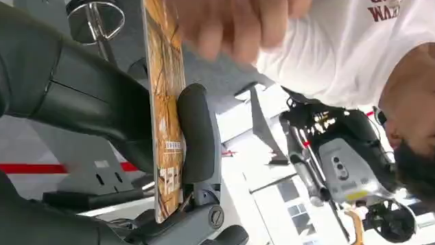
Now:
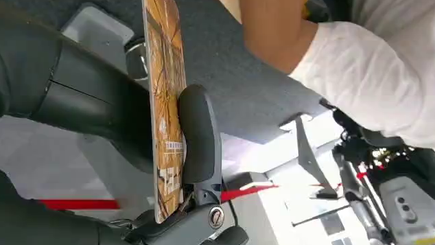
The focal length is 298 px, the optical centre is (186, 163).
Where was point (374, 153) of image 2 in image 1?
[315, 118]
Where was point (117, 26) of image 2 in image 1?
out of view
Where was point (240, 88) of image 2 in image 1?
[193, 56]
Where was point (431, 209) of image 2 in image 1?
[360, 167]
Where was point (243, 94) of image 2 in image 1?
[196, 62]
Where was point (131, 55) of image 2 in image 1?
[75, 17]
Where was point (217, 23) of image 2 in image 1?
out of view
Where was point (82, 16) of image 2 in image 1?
out of view
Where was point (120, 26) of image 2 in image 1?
out of view
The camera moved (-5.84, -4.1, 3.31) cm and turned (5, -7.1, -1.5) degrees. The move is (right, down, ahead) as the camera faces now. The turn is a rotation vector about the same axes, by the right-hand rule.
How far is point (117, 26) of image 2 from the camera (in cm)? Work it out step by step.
In image 1: out of view, so can't triangulate
Depth ~ 138.9 cm
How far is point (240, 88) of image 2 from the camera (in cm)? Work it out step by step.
In image 1: (193, 56)
Lens distortion: small
Without the rotation = (193, 56) rotated by (-5, 7.1, 1.5) degrees = (232, 84)
Parallax in x = 232 - 240 = -8 px, too small to triangulate
Depth ~ 247.8 cm
